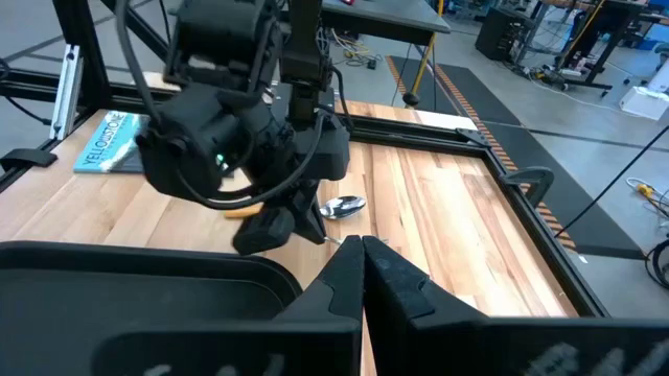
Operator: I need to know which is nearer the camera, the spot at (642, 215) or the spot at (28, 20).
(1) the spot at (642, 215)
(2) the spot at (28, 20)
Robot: 1
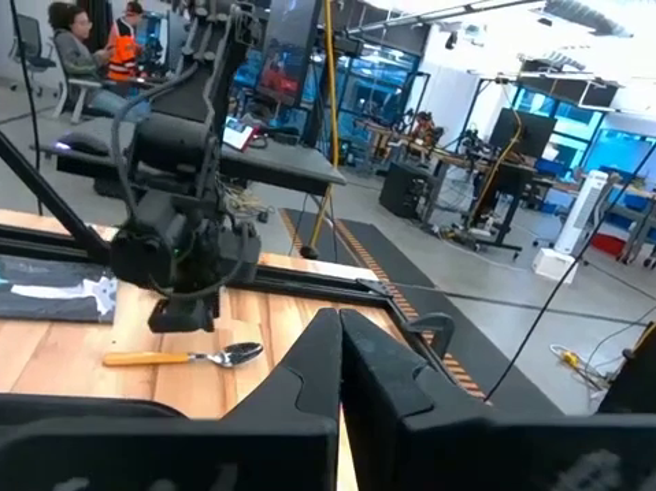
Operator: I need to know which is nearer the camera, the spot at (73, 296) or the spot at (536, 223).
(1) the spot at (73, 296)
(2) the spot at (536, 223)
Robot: 1
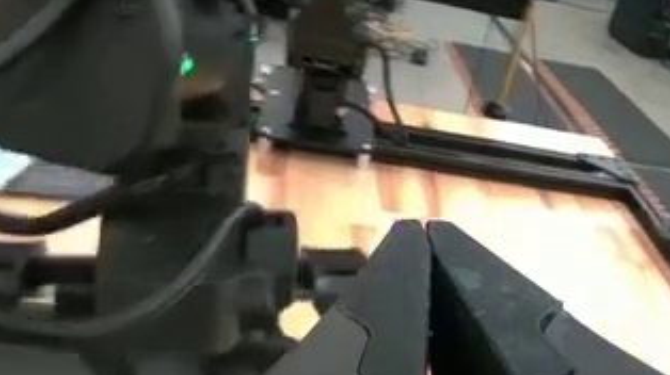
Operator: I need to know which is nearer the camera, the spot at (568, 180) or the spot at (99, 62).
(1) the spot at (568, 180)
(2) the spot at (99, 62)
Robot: 2
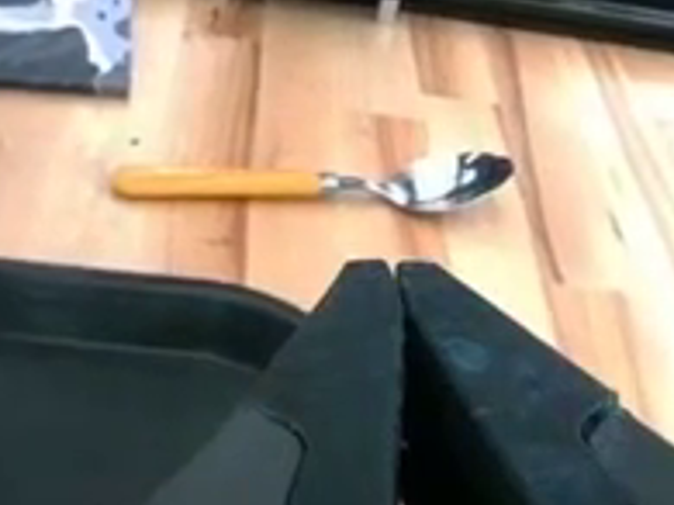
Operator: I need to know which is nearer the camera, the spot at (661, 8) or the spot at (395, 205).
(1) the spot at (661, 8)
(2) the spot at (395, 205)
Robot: 2
